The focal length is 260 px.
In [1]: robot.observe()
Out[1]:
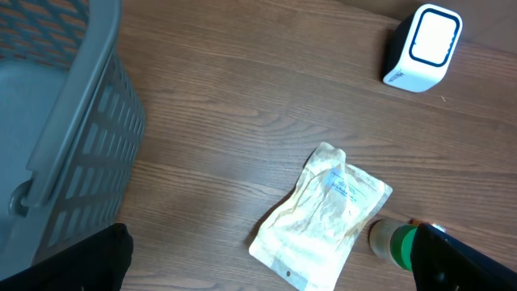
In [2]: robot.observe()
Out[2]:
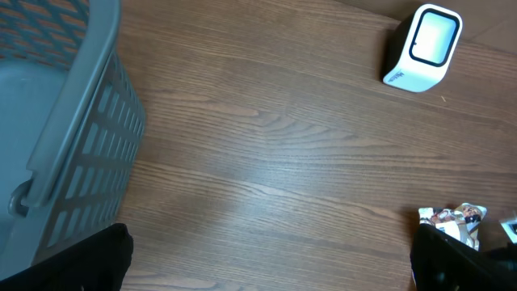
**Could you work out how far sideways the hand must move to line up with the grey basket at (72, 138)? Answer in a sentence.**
I'd say 0.12 m to the left.

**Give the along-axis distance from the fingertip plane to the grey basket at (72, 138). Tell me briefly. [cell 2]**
About 0.08 m, forward only.

